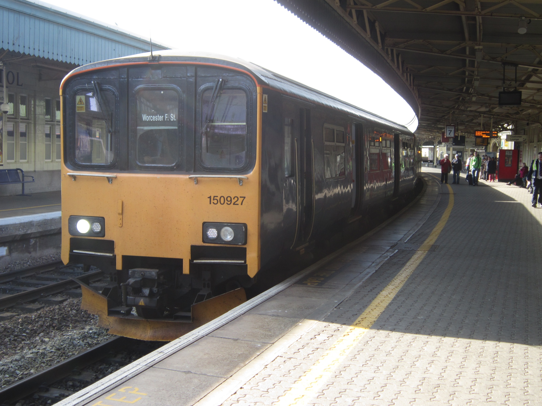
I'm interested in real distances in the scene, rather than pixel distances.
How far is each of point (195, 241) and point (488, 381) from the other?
119 inches

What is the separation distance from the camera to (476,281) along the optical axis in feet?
21.8

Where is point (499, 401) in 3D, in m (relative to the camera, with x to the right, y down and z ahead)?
(1.46, 1.26, 3.29)

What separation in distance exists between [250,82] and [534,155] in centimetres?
2649

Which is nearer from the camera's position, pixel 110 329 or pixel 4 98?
pixel 110 329

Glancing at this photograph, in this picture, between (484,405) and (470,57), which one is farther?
(470,57)

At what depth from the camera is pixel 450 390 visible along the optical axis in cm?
344

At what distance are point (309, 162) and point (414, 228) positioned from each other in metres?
5.24

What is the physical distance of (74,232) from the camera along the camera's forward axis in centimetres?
578

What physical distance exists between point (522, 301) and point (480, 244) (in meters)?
3.81

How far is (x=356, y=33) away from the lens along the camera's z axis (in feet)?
37.5

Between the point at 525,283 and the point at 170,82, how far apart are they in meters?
5.04

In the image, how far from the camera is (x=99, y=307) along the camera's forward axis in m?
5.67

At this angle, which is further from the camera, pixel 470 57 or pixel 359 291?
pixel 470 57

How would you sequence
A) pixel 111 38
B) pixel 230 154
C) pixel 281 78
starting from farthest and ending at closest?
1. pixel 111 38
2. pixel 281 78
3. pixel 230 154

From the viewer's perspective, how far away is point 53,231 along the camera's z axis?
34.6 feet

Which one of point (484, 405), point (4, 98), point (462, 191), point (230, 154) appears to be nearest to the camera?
point (484, 405)

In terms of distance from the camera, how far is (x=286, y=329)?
4.61 meters

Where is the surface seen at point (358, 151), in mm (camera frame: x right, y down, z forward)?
(1679, -992, 9906)

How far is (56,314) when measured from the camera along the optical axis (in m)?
6.76

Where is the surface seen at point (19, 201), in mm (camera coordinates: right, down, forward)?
(-7128, -38, 14672)

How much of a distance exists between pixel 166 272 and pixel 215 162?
132cm

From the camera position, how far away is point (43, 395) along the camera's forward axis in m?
4.49
